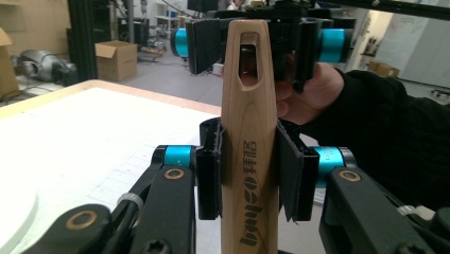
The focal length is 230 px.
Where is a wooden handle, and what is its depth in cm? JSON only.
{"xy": [248, 227], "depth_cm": 8.3}
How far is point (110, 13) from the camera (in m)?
3.124
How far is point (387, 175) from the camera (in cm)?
24.9
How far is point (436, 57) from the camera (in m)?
3.780
